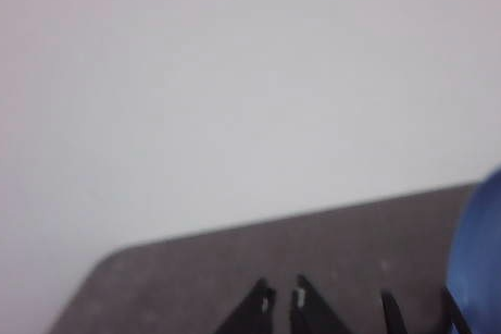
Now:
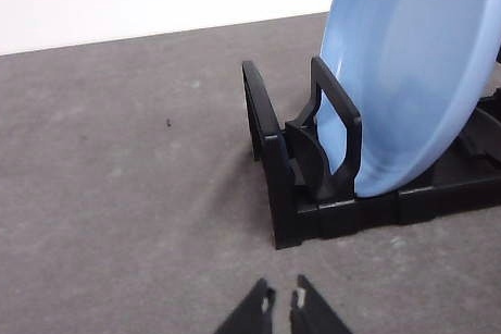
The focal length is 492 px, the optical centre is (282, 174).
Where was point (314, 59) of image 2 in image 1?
[442, 289]
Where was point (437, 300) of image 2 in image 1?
out of view
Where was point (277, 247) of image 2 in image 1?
out of view
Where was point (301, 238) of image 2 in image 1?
out of view
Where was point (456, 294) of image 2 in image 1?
out of view
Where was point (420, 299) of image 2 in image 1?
out of view
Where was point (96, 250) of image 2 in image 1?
out of view
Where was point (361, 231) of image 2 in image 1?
out of view
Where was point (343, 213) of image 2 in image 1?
out of view
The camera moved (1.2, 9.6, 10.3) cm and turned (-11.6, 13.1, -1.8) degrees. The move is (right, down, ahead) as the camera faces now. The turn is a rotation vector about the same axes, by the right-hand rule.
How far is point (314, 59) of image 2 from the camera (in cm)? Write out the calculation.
Match in image 1: (442, 289)
Lens distortion: small
Corrected for the turn = (442, 289) rotated by (11.6, -13.1, 1.8) degrees = (320, 187)
Shift in y = 187 − 59 = 128 px
Pixels from centre = 187 − 174 = 13 px
Depth = (focal length × move down − pixels from centre × move ahead) / shift = (492 × 9.6 − 13 × 10.3) / 128 = (4723.2 − 133.9) / 128 = 4589.3 / 128 = 35.9 cm
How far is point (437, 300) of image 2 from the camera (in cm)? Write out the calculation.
Match in image 1: out of view, so can't triangulate
Depth by eye ≈ 26.1 cm
